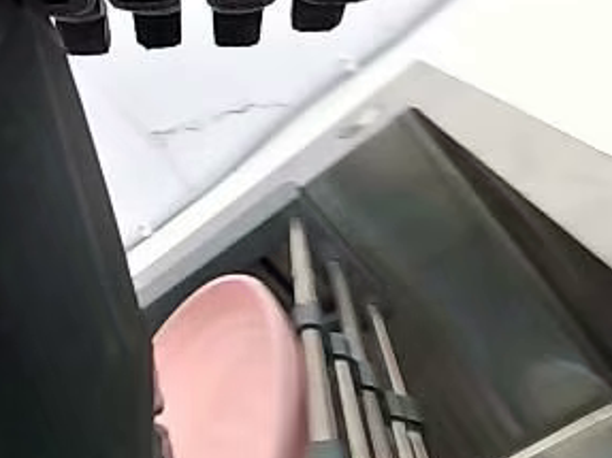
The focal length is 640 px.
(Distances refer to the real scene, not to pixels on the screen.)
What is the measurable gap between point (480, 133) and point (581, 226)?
9.8 cm

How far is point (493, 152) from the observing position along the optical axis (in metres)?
0.259

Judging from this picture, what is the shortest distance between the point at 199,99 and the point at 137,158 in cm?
6.8

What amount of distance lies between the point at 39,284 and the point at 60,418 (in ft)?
0.042

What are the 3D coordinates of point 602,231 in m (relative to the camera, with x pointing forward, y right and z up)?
(0.186, 0.075, 0.001)

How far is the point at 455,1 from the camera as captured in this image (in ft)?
1.472

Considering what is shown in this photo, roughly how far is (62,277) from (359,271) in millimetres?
291

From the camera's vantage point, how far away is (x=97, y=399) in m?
0.061

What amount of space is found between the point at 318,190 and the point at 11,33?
288 millimetres

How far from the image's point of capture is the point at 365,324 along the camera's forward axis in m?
0.328

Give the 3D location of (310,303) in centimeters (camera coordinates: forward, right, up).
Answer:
(30.6, 0.1, -3.4)

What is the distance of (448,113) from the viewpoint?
318 mm

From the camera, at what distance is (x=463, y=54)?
0.367 metres

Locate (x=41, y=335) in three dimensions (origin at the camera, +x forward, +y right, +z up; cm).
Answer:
(5.4, -2.3, -0.9)

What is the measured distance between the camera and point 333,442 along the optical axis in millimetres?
229

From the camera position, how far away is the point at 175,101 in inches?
18.24

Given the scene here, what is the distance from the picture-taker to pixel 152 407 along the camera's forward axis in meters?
0.076
